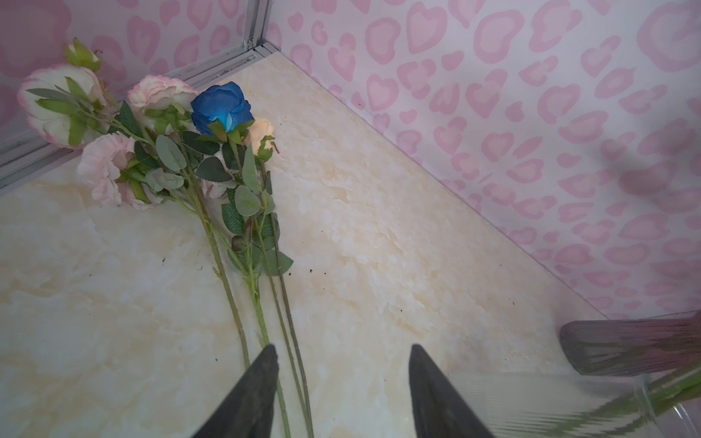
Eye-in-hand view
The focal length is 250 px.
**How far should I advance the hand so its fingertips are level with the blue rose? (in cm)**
23.2 centimetres.

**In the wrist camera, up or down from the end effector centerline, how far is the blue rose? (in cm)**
Up by 7.0 centimetres.

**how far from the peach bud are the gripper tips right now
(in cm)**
31.0 centimetres.

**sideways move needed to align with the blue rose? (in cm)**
Left by 12.7 centimetres.

